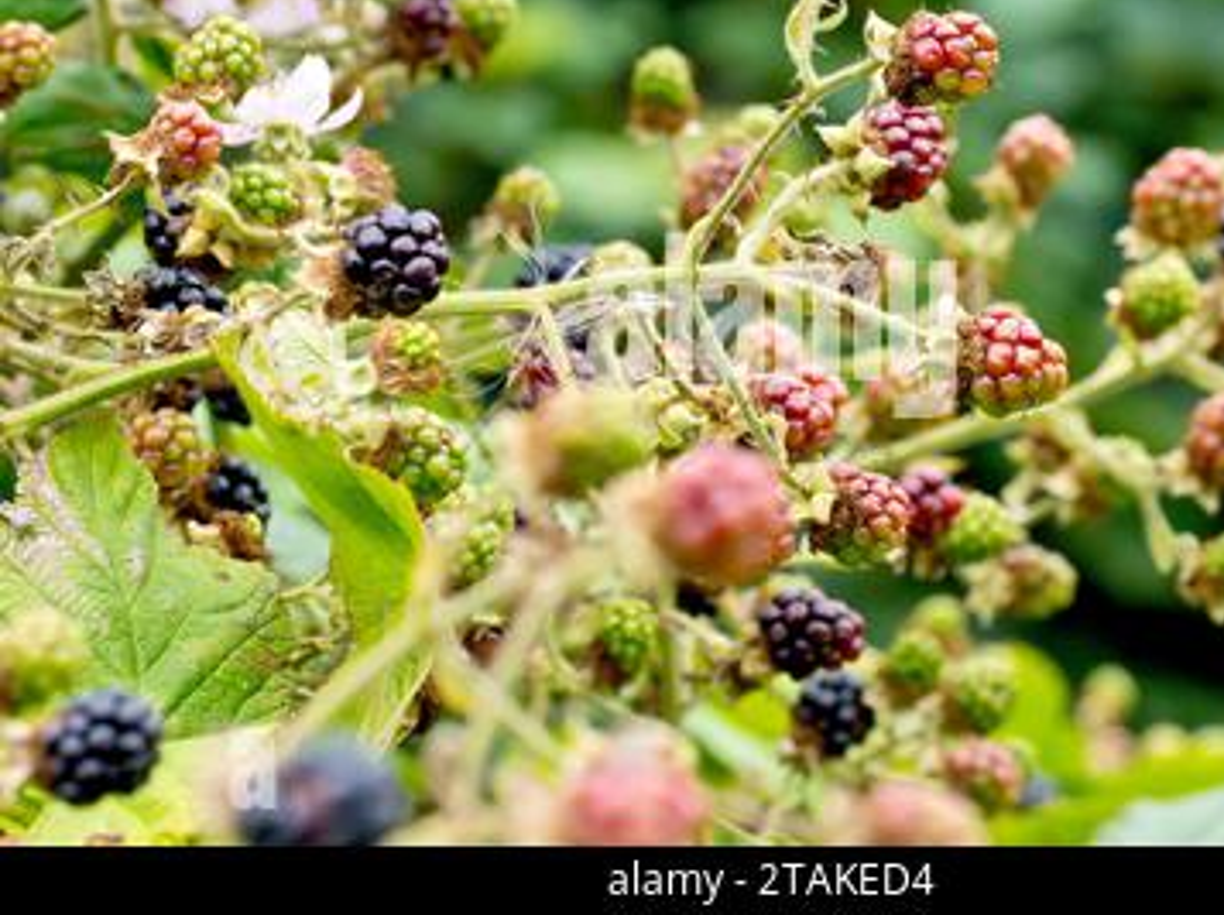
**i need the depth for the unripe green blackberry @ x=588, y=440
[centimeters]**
I'd say 46.2 centimeters.

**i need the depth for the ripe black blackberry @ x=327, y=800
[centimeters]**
I'd say 44.0 centimeters.

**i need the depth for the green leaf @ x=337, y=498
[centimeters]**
I'd say 57.6 centimeters.

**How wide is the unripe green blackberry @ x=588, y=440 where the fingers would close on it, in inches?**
About 0.5 inches.

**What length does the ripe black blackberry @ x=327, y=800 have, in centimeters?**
Best guess, 1.9 centimeters.

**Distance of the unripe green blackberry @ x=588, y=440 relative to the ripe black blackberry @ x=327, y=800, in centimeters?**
Roughly 5.4 centimeters in a straight line.

